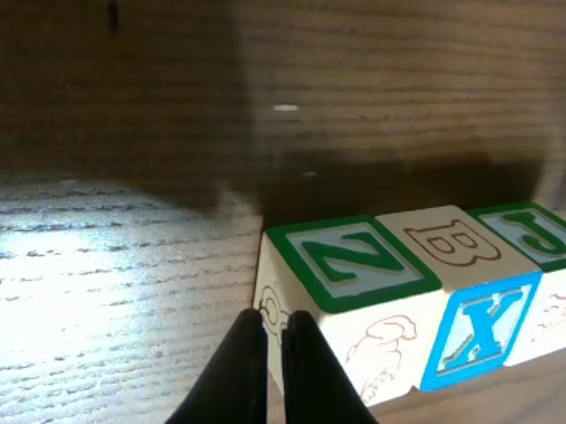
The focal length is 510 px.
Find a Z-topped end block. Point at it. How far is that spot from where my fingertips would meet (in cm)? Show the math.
Where the fingertips would meet: at (270, 336), depth ≈ 9.5 cm
Z-topped end block: at (341, 272), depth ≈ 10.3 cm
Ahead = object depth − fingertip depth = 10.3 − 9.5 = 0.8 cm
Right of the fingertips ≈ 1.5 cm
Down from the fingertips ≈ -1.0 cm
Straight-line distance = √(ahead² + right² + down²) = √(0.8² + 1.5² + (-1.0)²) = 2.0 cm
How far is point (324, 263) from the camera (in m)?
0.105
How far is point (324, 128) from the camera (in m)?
0.111
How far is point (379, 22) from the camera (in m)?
0.105
